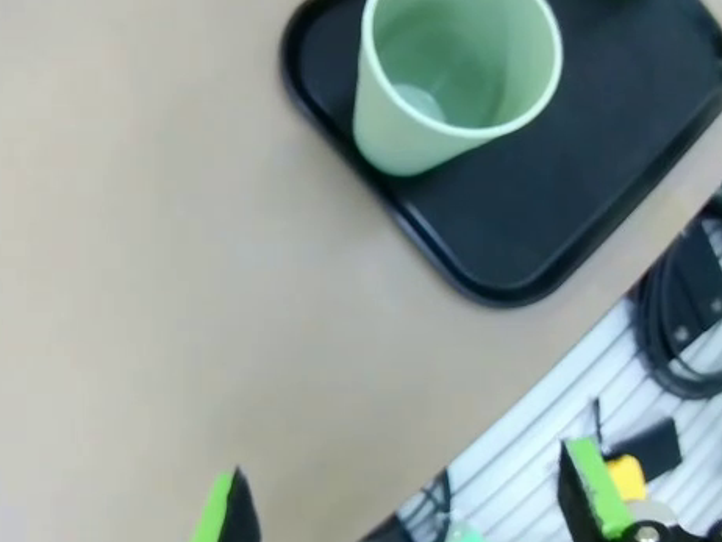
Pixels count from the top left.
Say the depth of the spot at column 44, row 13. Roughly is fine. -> Maybe 35cm.
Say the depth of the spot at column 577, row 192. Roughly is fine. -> Maybe 39cm.
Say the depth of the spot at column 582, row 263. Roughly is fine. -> Maybe 38cm.
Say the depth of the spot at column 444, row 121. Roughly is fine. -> Maybe 38cm.
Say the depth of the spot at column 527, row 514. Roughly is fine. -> Maybe 54cm.
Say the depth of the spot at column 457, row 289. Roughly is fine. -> Maybe 38cm.
